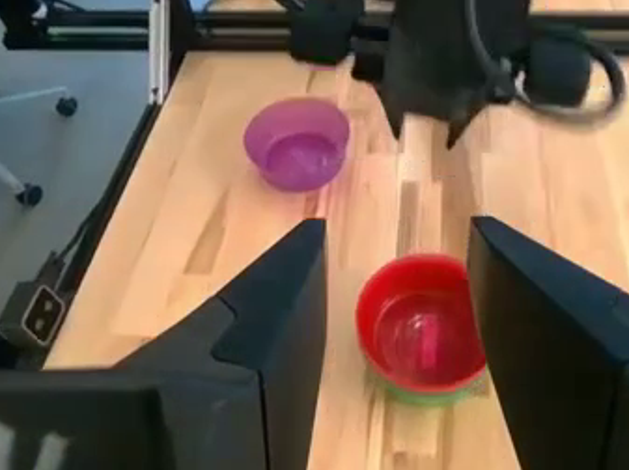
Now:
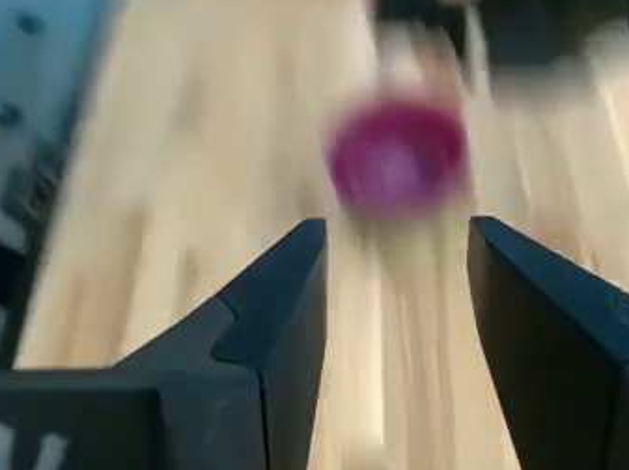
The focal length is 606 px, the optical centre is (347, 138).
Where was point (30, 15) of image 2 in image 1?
[70, 99]
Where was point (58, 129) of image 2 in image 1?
[74, 239]
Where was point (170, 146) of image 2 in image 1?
[184, 269]
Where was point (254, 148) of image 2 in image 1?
hidden
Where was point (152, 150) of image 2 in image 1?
[164, 271]
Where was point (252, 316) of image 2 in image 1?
on the gripper
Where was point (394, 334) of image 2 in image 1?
out of view
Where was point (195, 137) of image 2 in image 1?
[210, 262]
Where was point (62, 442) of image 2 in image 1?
on the gripper
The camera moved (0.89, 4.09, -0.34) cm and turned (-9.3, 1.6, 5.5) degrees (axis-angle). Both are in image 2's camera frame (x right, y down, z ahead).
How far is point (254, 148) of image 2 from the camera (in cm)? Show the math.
Match in image 1: hidden, so can't triangulate
Depth ~ 61.1 cm
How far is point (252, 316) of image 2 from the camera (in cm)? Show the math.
Match in image 1: it moves with the camera, so can't triangulate
Depth ~ 6.9 cm
